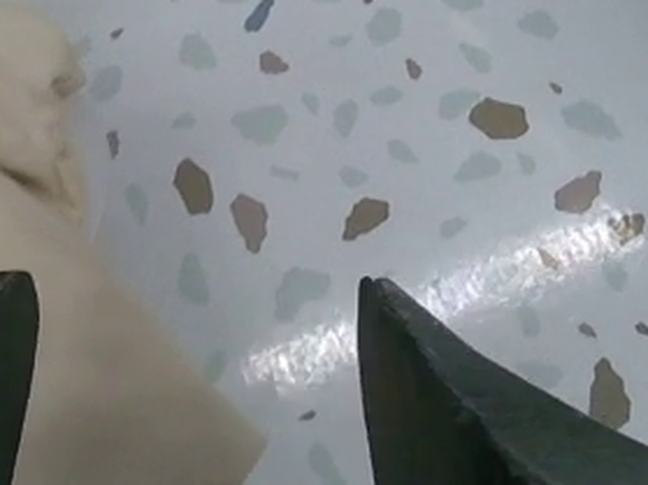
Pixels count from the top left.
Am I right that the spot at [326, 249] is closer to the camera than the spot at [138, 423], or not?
No
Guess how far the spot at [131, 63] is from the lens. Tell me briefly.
Around 32.1 cm.
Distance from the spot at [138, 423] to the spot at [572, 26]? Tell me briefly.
Looks like 24.1 cm.
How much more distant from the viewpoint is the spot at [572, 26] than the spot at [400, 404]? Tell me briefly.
Roughly 22.8 cm farther from the camera.
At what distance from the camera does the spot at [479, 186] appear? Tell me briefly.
It's roughly 32.7 cm from the lens.
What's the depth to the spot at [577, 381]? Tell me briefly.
31.8 cm.
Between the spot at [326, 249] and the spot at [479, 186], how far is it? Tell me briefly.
I get 5.9 cm.
